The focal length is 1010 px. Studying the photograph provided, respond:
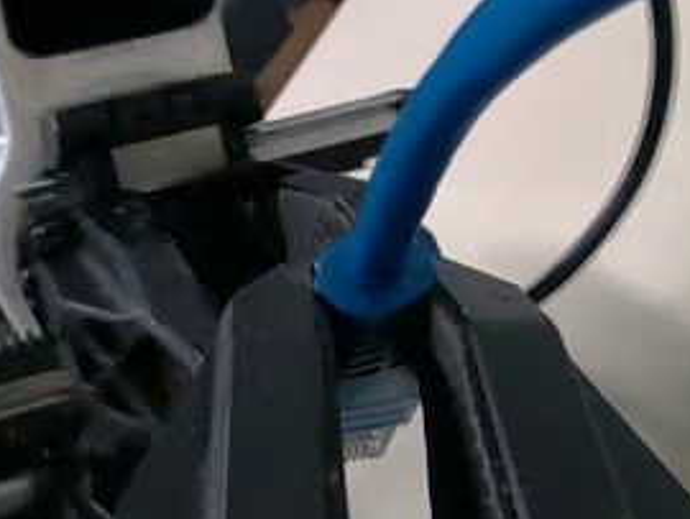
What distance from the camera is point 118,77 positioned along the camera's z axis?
0.589ft

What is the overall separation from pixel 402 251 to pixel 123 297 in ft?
0.276

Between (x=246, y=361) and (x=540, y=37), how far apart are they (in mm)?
31

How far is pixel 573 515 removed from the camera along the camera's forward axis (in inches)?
2.56

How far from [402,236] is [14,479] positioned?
26.5cm

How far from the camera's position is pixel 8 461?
0.308 metres

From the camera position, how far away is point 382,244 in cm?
8.3

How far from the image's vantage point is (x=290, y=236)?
0.551 feet

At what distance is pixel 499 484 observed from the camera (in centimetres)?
6.7

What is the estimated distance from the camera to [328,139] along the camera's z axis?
194 millimetres

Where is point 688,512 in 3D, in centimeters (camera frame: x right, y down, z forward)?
(2.2, 1.6, 6.8)

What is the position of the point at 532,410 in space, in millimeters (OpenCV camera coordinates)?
(13, 10, 72)

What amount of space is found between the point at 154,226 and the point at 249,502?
0.369 feet

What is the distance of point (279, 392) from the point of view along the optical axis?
2.86 inches

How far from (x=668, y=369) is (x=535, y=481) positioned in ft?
0.747

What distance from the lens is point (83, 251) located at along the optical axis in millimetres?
172

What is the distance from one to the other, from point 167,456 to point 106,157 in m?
0.118

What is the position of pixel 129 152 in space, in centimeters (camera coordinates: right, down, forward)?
(-3.9, -1.9, 18.0)
